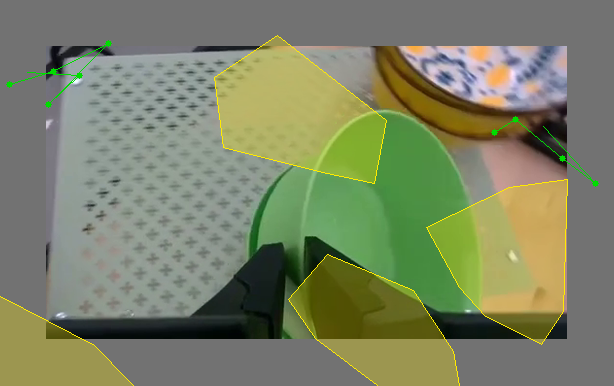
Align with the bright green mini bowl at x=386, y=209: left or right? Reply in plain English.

Measured against the claw, the bright green mini bowl at x=386, y=209 lies right.

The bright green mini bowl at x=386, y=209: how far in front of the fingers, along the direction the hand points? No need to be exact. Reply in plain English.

Measured along the approach axis, the fingertips are short of the bright green mini bowl at x=386, y=209 by 6 cm.

